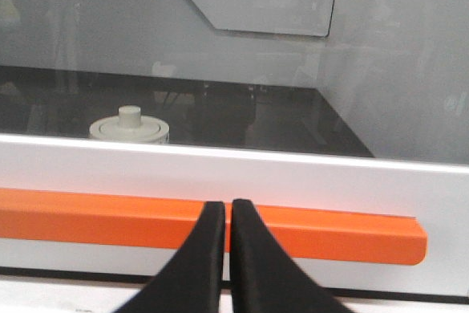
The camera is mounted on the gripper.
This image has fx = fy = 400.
Where would you grab the orange bar at (90,217), its left or right side, to pull it in toward the middle of the image?
Right
Suppose the lens is sharp at the distance of the glassware at (128,125). Is the orange bar at (90,217) blurry from being in front of the focus or behind the focus?
In front of the focus
If the photo were flipped horizontally, which side would the orange bar at (90,217) be on, right or left?
Right
